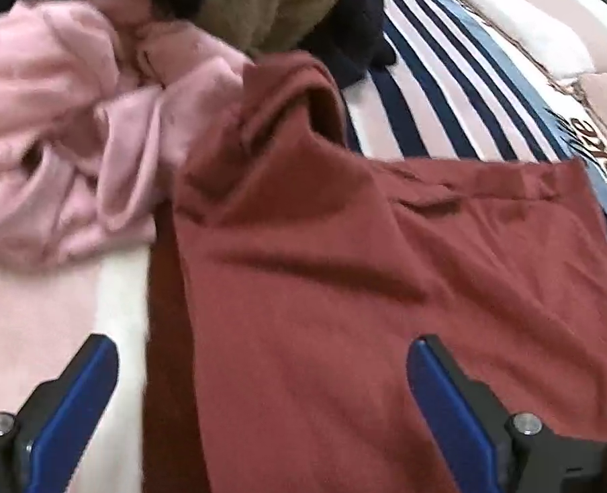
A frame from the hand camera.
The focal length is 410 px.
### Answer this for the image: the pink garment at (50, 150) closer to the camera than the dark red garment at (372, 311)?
yes

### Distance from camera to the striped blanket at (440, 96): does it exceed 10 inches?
yes

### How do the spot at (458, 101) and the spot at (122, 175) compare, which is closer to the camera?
The spot at (122, 175) is the nearer one.

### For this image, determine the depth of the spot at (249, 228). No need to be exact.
Roughly 7 inches.

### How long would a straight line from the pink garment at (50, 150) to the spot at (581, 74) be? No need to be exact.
Close to 36 inches.

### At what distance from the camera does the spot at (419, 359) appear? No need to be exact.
I'd estimate 4 inches.

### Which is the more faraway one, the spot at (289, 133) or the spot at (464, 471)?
The spot at (289, 133) sits farther back.

